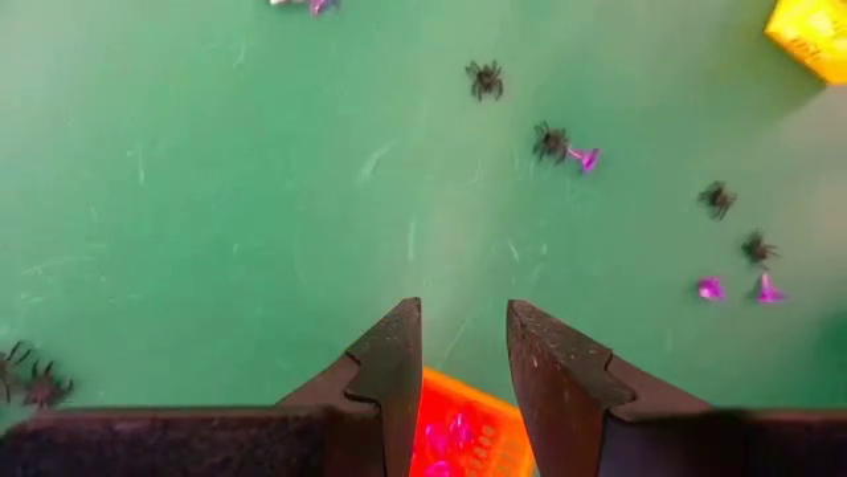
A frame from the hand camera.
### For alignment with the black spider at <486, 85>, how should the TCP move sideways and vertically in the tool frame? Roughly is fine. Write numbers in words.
Three centimetres to the right, then six centimetres up

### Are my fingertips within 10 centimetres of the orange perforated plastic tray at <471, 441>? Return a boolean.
False

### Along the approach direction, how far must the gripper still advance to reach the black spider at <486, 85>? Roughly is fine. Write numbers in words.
Twenty-four centimetres

